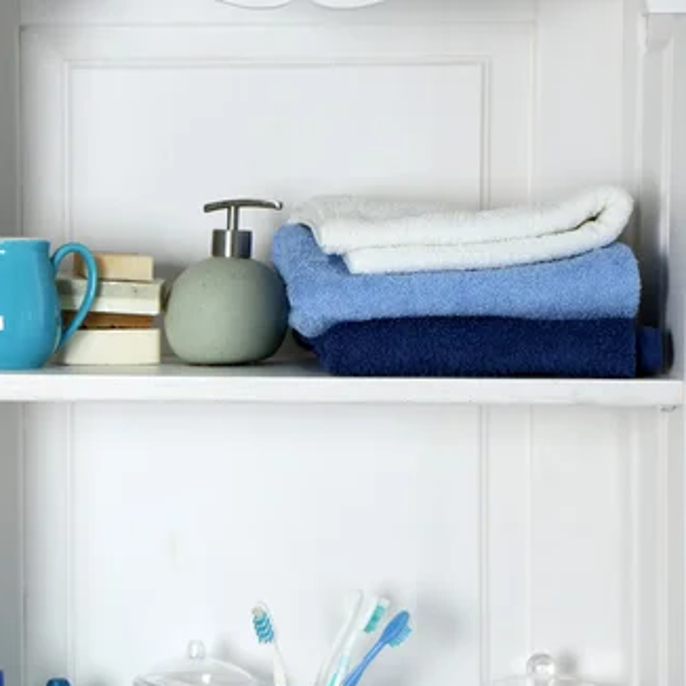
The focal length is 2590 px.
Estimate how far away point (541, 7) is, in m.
2.337
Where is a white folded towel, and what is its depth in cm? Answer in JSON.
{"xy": [463, 230], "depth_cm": 214.2}
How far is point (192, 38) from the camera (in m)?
2.336
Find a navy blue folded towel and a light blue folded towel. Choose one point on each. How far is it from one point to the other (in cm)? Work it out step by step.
Navy blue folded towel: at (493, 348), depth ≈ 212.9 cm
Light blue folded towel: at (451, 289), depth ≈ 212.6 cm
Difference in the image plane ≈ 6.0 cm
Depth difference = 212.9 − 212.6 = 0.3 cm
Total distance = √(difference in the image plane² + depth difference²) = √(6.0² + 0.3²) = 6.0 cm
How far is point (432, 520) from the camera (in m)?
2.363
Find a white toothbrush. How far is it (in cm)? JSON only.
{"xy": [333, 674], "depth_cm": 230.0}
